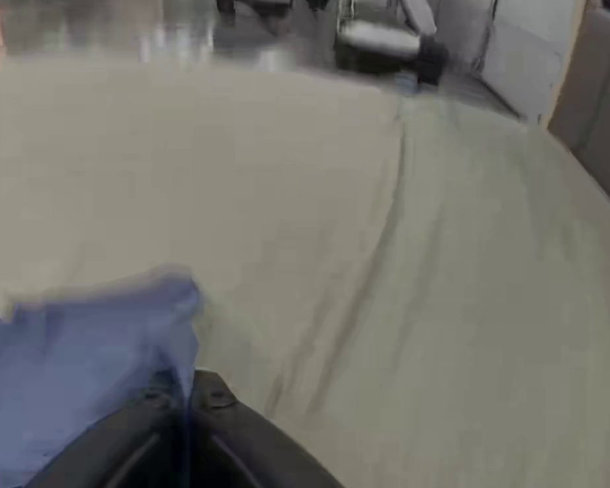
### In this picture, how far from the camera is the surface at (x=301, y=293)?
32.2cm

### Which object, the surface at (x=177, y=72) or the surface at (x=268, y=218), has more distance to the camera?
the surface at (x=177, y=72)

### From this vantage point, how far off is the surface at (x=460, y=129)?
69.0cm

